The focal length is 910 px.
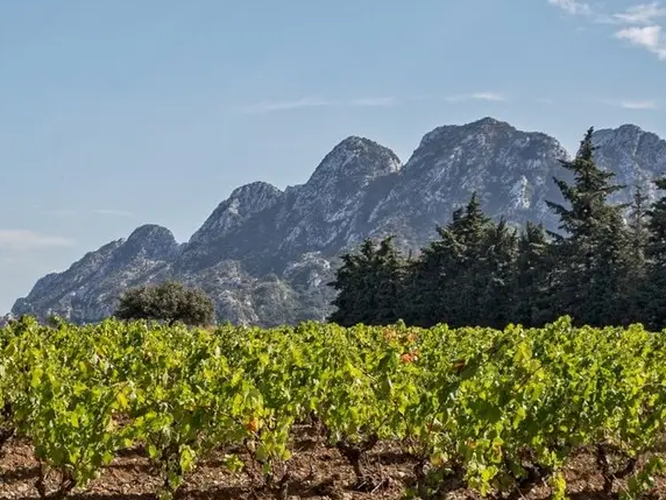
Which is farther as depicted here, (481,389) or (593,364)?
(593,364)

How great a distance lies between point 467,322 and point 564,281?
6870 millimetres

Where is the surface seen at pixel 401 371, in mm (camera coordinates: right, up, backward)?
(807, -1430, -10771)

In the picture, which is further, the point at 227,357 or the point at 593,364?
the point at 227,357

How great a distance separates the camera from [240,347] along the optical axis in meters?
13.1

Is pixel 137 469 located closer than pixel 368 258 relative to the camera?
Yes

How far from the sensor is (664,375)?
1050 centimetres

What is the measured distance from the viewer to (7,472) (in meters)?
12.4

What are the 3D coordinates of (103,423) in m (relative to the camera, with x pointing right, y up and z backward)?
(-2.22, -1.67, -8.94)

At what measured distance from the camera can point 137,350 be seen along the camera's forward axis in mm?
12893

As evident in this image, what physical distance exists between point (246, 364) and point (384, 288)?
160 feet

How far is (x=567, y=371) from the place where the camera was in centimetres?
1050

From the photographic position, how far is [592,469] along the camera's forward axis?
12053 millimetres

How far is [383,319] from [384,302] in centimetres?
117

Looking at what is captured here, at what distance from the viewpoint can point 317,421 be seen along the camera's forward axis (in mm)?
14412

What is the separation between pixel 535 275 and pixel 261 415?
46.1 meters

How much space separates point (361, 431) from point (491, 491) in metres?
1.95

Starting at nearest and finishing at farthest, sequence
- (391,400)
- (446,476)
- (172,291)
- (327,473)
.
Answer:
1. (446,476)
2. (391,400)
3. (327,473)
4. (172,291)

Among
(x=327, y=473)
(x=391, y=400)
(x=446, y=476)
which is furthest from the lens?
(x=327, y=473)

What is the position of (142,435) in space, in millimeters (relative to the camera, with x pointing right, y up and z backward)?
(-1876, -1827, -9138)

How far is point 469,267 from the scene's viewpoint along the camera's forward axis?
188ft

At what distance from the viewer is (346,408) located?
994 cm

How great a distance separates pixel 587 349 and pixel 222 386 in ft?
20.7
